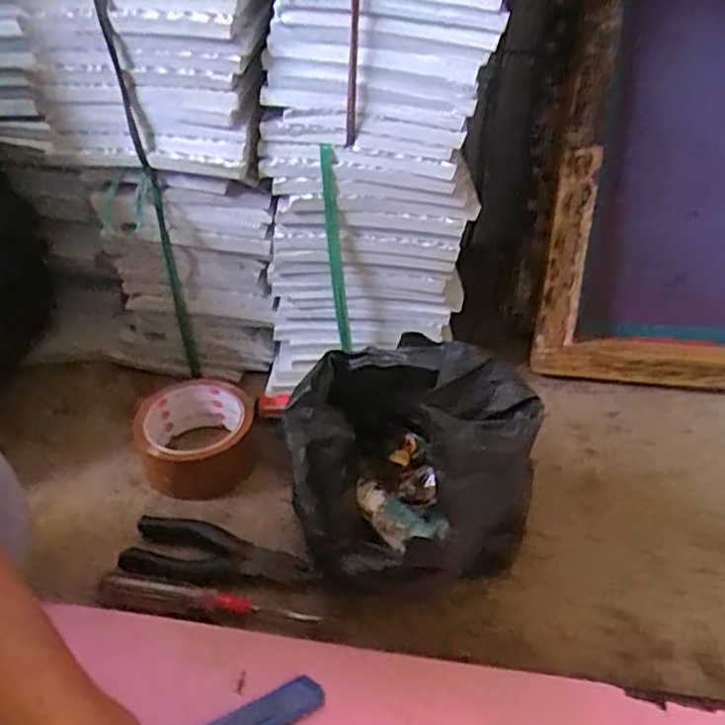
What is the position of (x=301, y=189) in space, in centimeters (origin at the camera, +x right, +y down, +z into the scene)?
(-4.7, -13.4, 52.3)

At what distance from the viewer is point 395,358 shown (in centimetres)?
48.7

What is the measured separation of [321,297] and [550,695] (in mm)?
346

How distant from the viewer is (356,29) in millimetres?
454

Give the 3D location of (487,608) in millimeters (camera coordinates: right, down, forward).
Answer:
(89, 175, 480)

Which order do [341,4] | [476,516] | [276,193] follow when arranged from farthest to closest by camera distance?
1. [276,193]
2. [341,4]
3. [476,516]

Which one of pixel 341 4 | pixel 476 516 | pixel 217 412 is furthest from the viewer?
pixel 217 412

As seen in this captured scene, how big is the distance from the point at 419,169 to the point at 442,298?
0.402 ft

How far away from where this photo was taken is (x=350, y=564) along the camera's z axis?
40.8cm

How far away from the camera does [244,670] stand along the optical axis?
42.4 centimetres

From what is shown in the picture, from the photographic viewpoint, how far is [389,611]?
0.47 metres

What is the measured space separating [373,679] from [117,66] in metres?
0.44

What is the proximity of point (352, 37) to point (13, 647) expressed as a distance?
41.1 cm

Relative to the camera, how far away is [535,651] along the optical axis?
456 millimetres

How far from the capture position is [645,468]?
0.58 meters

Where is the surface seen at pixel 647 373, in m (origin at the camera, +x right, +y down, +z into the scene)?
(0.268, 0.011, 0.635)

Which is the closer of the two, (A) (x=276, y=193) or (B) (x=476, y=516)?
(B) (x=476, y=516)

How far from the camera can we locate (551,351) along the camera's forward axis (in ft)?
2.09

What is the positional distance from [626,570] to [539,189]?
0.34 meters

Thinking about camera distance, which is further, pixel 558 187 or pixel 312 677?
pixel 558 187

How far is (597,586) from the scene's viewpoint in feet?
1.62

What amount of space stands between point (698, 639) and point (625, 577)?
0.197 feet

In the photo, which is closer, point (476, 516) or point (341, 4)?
point (476, 516)
